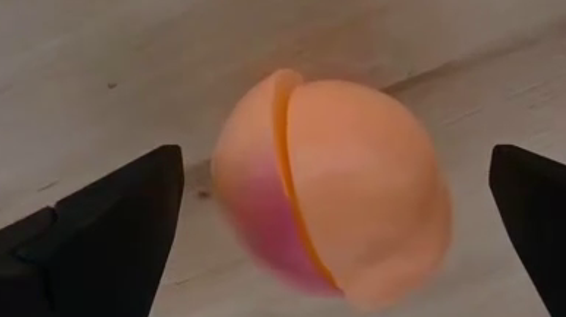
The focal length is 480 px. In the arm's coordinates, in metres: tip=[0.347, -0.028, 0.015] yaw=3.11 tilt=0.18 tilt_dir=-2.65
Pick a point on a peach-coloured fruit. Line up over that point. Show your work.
Peach-coloured fruit: pixel (334, 196)
Where the gripper would land: (341, 172)
Gap right in the image ≈ -0.006 m
Gap up in the image ≈ 0.004 m
Image right, in the arm's axes = (cos(yaw), sin(yaw)) = (cos(3.11), sin(3.11)) = (-1.000, 0.032)
Image up, in the arm's axes = (-sin(yaw), cos(yaw)) = (-0.032, -1.000)
Move = gap right * image right + gap up * image up = -0.006 * (-1.000, 0.032) + 0.004 * (-0.032, -1.000) = (0.006, -0.004) m
Target = tip + move = (0.347, -0.028) + (0.006, -0.004) = (0.353, -0.032) m
Distance to move = sqrt(0.006^2 + (-0.004)^2) = 0.007 m
Already lined up (within 0.02 m)? 0.007 < 0.02, so yes
